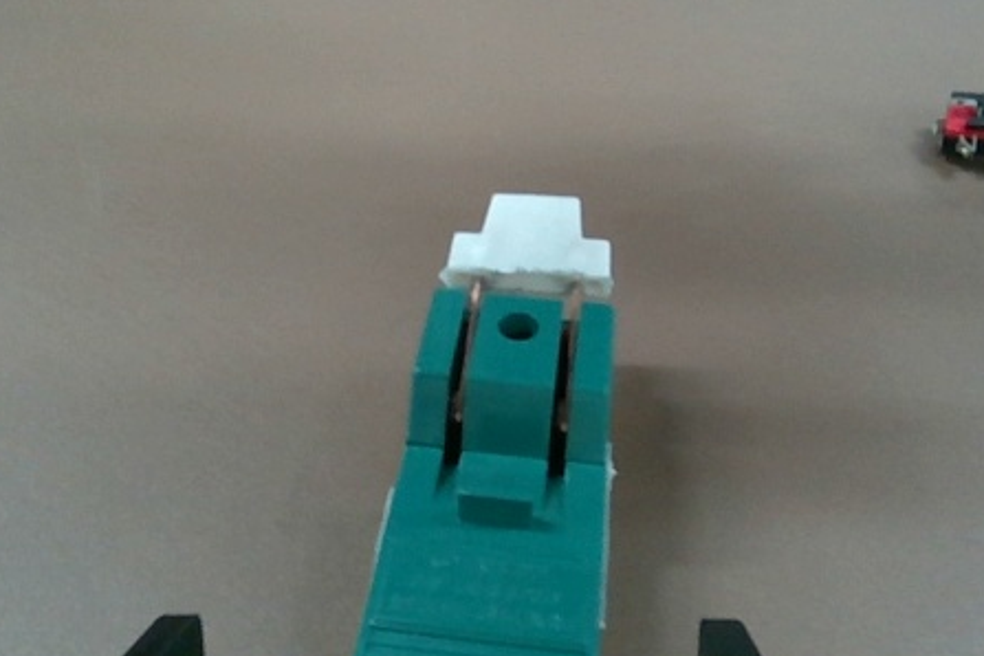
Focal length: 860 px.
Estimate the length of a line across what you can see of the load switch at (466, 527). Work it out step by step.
Real size ≈ 4.3 cm
Edges: (383, 523), (607, 535)
Size in the image = sqrt((607 - 383)^2 + (535 - 523)^2) = 224 px
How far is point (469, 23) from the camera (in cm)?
39.5
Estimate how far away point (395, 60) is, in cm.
36.7
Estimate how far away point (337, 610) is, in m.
0.19
